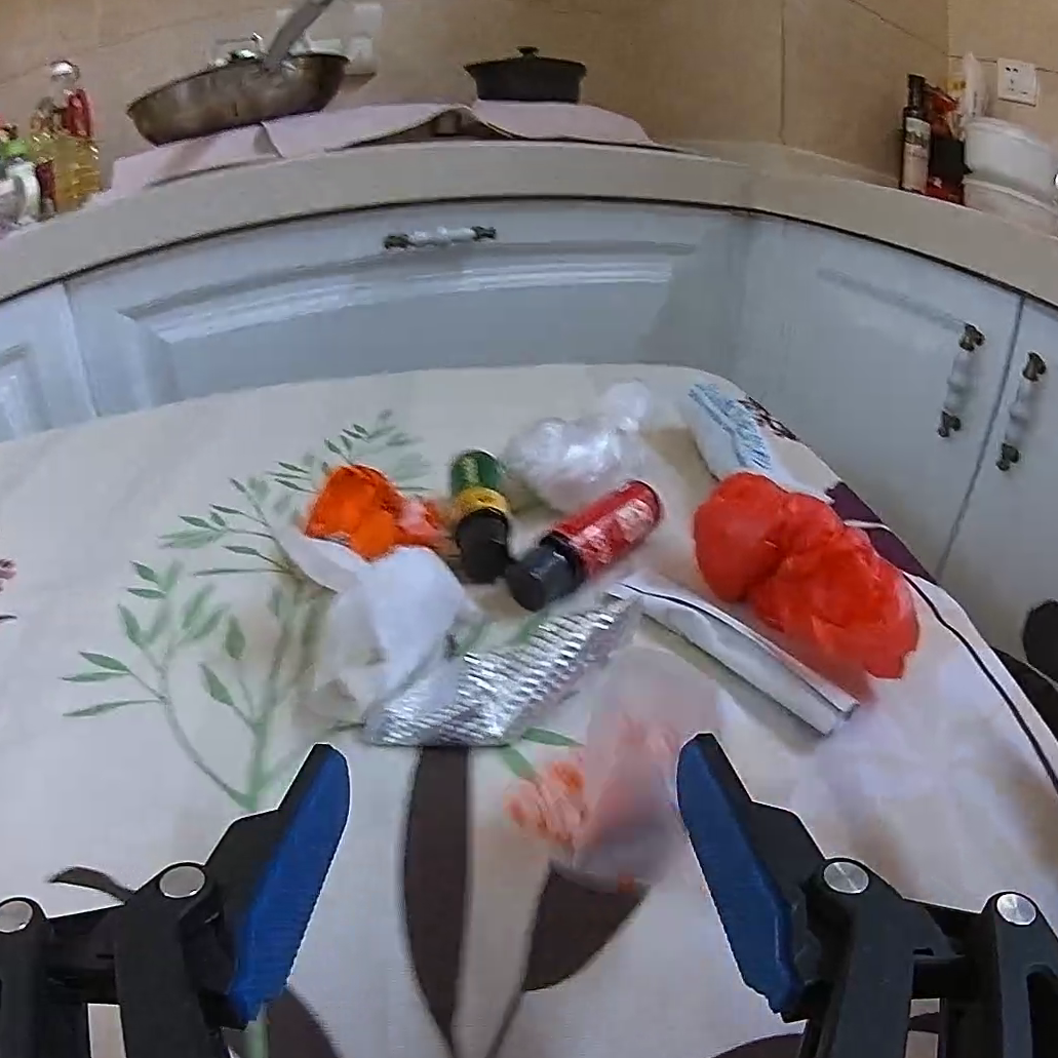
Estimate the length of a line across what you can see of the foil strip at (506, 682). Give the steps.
True span ≈ 2.4 cm
Opposite edges: (493, 650), (526, 727)
Apparent span = √((526 - 493)² + (727 - 650)²) = 84 px
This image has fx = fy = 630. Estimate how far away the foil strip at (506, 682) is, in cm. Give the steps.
Distance = focal length × true span / apparent span = 630 × 2.4 / 84 = 18.0 cm
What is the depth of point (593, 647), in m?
0.176
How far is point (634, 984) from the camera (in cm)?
11.8
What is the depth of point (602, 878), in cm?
14.0
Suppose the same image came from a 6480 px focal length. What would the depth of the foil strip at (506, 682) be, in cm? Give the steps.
Distance = focal length × true span / apparent span = 6480 × 2.4 / 84 = 185.1 cm
